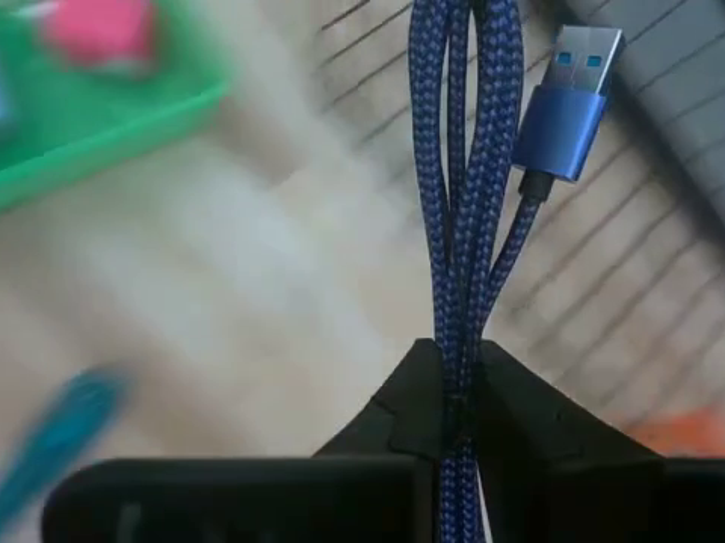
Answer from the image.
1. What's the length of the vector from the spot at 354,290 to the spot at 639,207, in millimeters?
about 210 mm
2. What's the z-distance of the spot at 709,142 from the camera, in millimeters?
about 337 mm
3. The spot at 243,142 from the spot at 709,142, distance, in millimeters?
about 327 mm
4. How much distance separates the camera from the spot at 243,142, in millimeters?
about 283 mm
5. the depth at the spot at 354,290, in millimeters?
about 286 mm
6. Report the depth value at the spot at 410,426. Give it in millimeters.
about 66 mm
